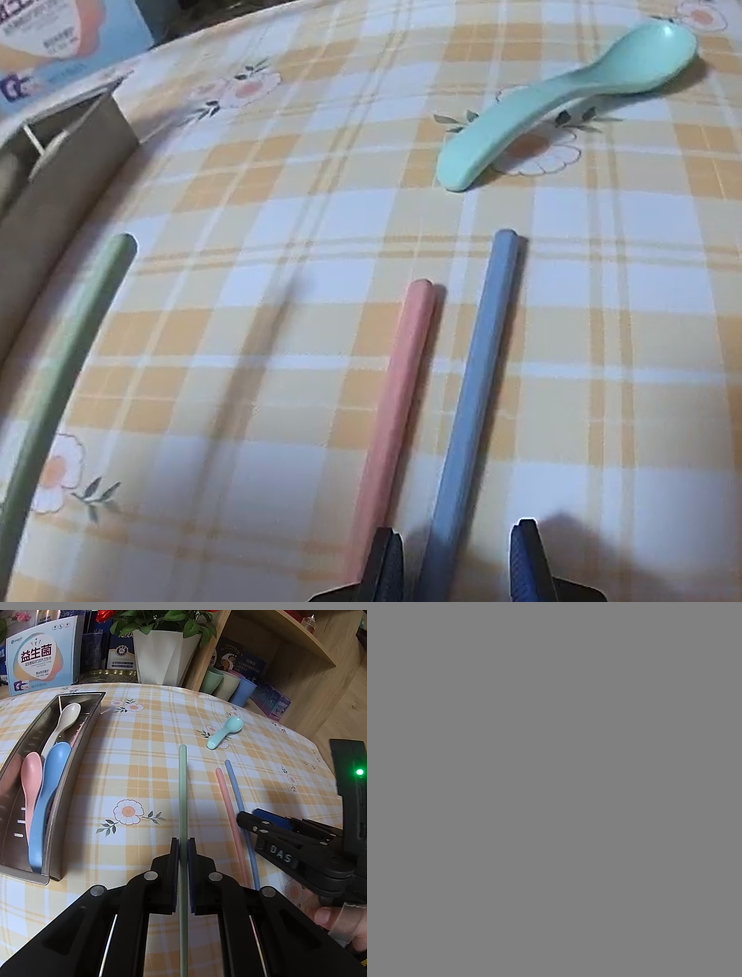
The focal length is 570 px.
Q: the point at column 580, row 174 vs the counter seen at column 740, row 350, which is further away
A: the point at column 580, row 174
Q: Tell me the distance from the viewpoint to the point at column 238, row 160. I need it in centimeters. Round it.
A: approximately 26 cm
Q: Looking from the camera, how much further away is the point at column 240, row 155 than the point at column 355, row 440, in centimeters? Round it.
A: approximately 11 cm
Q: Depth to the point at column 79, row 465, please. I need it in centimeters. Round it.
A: approximately 17 cm
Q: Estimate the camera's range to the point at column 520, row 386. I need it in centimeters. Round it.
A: approximately 15 cm
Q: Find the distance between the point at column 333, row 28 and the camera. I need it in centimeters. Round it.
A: approximately 34 cm
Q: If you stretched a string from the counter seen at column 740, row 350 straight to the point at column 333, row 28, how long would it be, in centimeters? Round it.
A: approximately 30 cm
